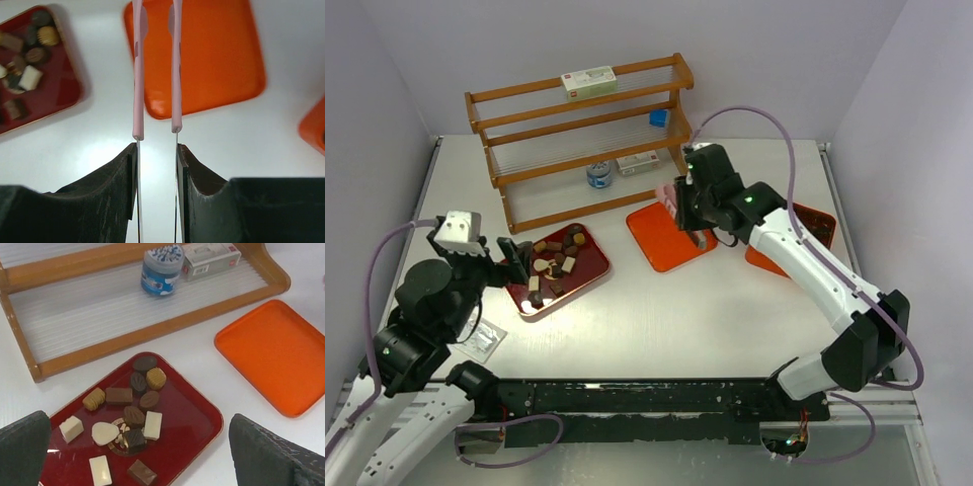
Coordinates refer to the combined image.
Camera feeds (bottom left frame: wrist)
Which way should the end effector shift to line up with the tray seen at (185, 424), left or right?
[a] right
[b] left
[a] right
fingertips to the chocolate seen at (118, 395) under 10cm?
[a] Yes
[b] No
[b] No
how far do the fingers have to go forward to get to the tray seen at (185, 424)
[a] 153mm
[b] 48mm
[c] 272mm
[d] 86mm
[a] 153mm
